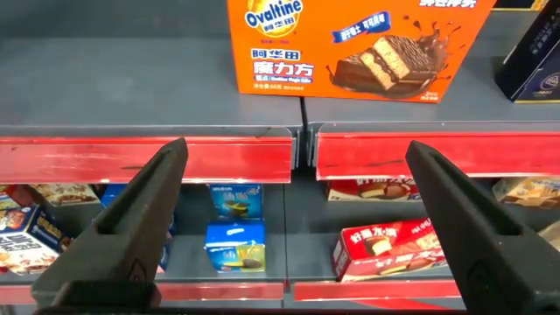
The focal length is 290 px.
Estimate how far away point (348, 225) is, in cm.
58.2
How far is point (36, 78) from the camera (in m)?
0.26
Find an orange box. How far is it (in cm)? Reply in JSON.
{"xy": [368, 49], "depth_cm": 20.6}
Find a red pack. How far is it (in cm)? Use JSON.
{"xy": [380, 249], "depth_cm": 45.9}
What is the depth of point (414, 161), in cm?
11.7
